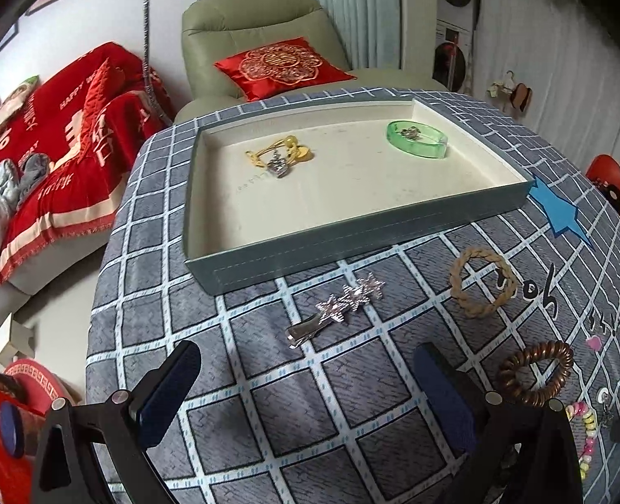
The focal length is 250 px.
Give me the depth of the heart pendant seen at [277, 168].
Answer: 8.5 in
is the grey-blue tray seen at [344, 235] closer than 2 in to the camera
Return a boolean.
Answer: False
Please compute the straight-line distance between pixel [320, 275] and the heart pendant seen at [277, 168].
Answer: 4.5 in
Depth reading at pixel [320, 275]?
Answer: 6.0 in
Depth estimate for pixel [153, 194], please.
Answer: 8.9 in
What depth does the camera see the silver star hair clip seen at [338, 309] at?
Answer: 5.4 in
Which one is closer up, pixel [323, 139] or pixel [395, 431]?
Answer: Pixel [395, 431]
